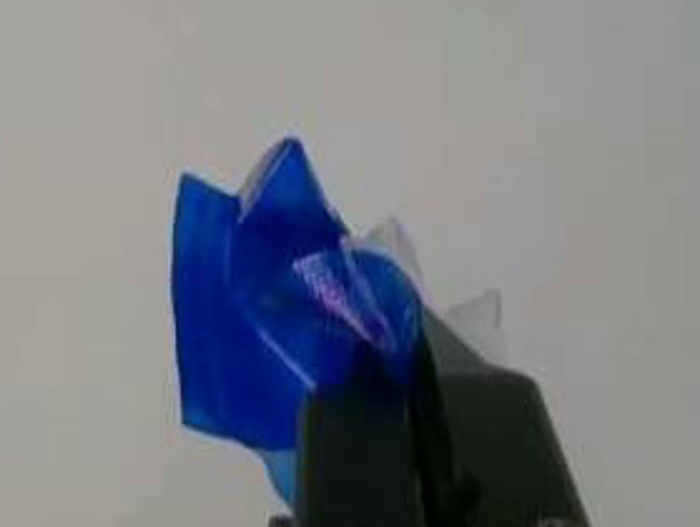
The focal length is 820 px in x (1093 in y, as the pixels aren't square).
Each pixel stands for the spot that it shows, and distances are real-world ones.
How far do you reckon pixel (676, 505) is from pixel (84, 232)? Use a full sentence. As the crow flies, pixel (676, 505) to pixel (84, 232) is 514 millimetres.
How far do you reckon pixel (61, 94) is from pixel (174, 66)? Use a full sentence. As the crow flies, pixel (61, 94) to pixel (174, 66) is 131 millimetres.
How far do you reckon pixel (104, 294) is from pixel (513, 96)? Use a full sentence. As the crow flies, pixel (104, 294) to pixel (513, 96) is 364 millimetres.
